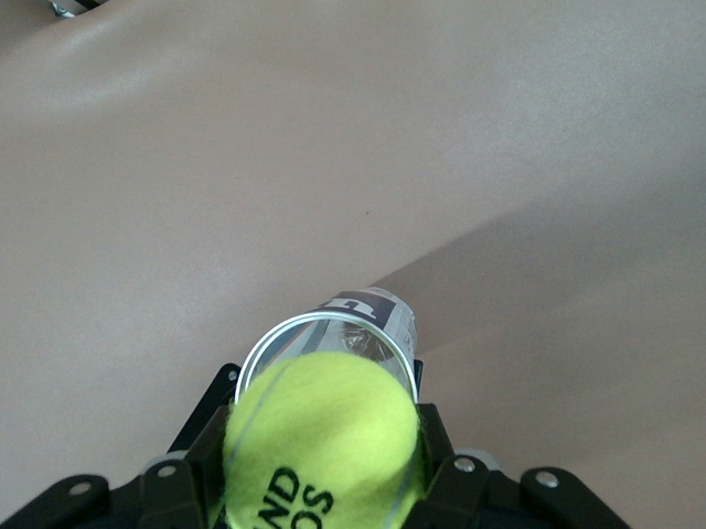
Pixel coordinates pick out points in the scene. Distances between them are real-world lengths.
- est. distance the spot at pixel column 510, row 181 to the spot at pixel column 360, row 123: 5.2 in
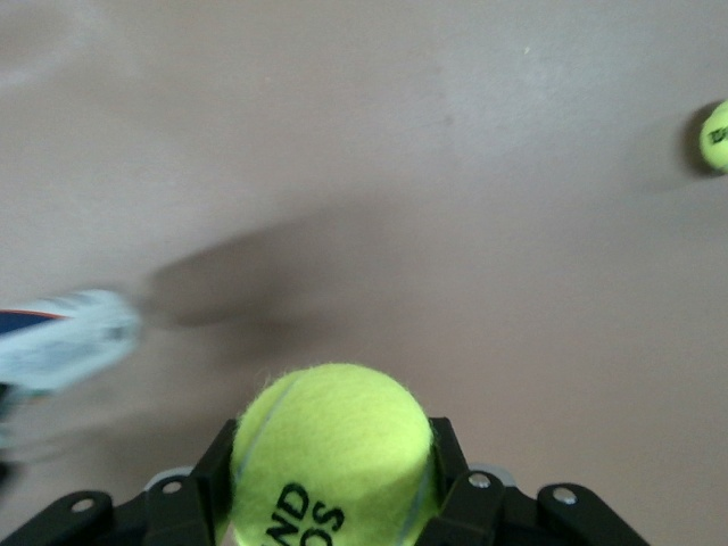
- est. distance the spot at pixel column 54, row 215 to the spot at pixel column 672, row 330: 25.8 in
